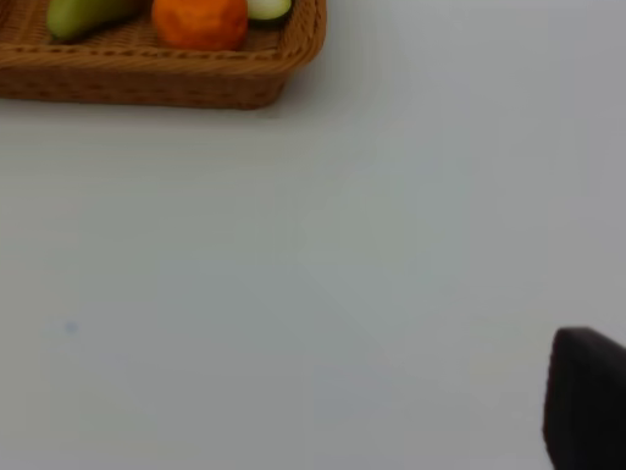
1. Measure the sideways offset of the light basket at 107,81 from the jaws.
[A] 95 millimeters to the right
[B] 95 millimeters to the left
[B]
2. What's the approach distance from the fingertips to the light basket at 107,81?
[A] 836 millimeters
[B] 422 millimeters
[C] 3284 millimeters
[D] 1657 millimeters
[B]
